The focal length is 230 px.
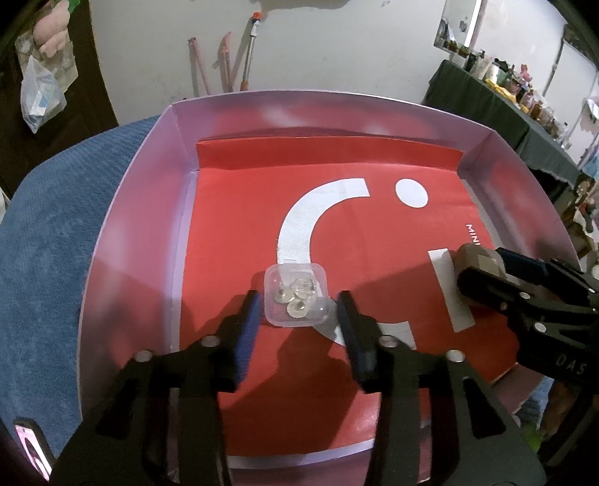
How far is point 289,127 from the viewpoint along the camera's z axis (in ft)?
0.53

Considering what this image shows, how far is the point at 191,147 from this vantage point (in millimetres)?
156

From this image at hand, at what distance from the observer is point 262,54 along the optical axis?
2.644 feet

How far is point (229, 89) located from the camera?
3.091 feet

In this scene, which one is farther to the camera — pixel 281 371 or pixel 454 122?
pixel 454 122

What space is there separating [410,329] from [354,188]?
114mm

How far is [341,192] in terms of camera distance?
17.5 cm

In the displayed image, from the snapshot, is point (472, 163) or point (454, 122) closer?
point (454, 122)

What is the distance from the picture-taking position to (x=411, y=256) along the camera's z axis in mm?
151

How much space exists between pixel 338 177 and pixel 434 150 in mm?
105

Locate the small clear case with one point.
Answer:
[297,295]

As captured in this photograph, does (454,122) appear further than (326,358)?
Yes

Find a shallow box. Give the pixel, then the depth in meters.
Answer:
(131,232), 0.088 meters

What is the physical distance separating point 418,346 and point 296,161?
0.536 ft

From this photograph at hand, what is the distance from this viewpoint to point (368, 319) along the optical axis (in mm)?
92

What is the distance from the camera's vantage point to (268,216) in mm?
159

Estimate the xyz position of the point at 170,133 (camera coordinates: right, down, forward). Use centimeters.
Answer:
(-8.6, -7.1, 12.8)

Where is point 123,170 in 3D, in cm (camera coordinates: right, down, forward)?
(-18.1, -7.1, 18.2)

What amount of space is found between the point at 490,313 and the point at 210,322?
0.643ft
